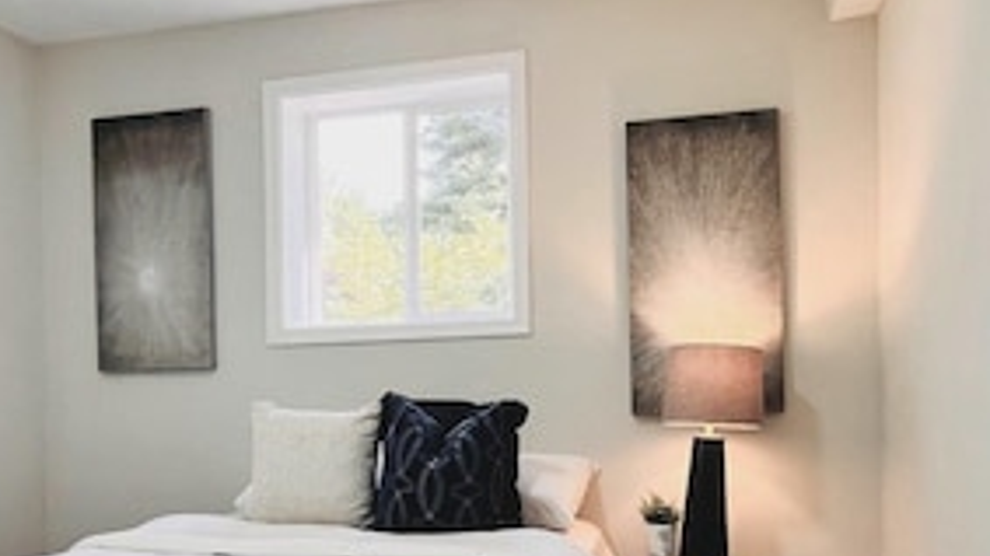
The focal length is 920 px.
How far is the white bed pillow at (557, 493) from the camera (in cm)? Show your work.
Endpoints: (557, 453), (557, 531)
Real size ≈ 25.8 cm
Size in the image = 531 - 453 = 78 px
Distance = focal length * real size / size in the image = 920 * 25.8 / 78 = 304.3 cm
